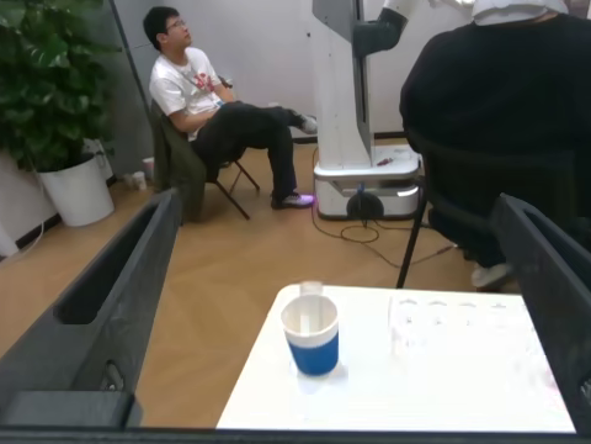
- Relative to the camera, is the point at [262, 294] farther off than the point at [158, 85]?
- No
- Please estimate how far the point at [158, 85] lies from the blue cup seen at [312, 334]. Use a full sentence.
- The vector from the point at [158, 85] to the blue cup seen at [312, 334] has a length of 6.7 feet.
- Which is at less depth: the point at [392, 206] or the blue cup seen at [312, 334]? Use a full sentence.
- Between the blue cup seen at [312, 334] and the point at [392, 206], the nearer to the camera turns out to be the blue cup seen at [312, 334].
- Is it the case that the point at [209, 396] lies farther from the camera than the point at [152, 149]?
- No
